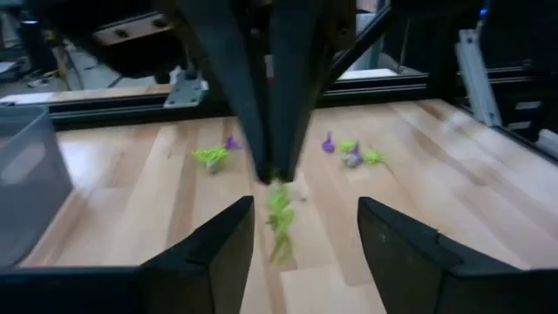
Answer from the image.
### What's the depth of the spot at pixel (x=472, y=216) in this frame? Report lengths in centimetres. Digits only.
24.4

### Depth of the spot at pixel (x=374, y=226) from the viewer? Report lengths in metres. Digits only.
0.090

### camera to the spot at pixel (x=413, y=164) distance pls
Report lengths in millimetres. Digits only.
312

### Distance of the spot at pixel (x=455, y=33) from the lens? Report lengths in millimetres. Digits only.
418

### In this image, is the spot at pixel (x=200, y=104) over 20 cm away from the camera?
Yes

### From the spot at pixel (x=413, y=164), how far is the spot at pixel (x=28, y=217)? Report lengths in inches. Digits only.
14.2

